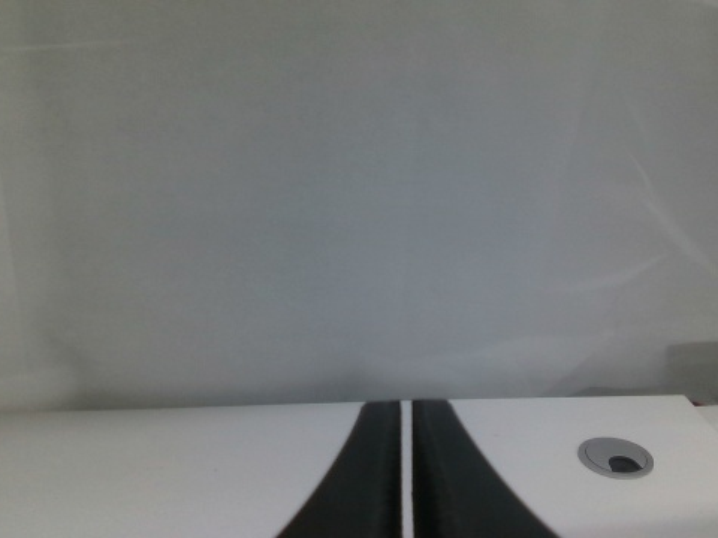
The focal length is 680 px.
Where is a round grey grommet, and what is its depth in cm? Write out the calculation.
Pixel: (614, 456)
Edges: (577, 453), (653, 462)
Size in pixels = √((653 - 577)² + (462 - 453)²) = 77 px
Real size ≈ 5.9 cm
Distance from the camera = focal length · real size / size in pixels = 680 · 5.9 / 77 = 52.1 cm
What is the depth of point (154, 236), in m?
0.591
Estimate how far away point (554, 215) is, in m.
0.619
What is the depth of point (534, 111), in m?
0.584
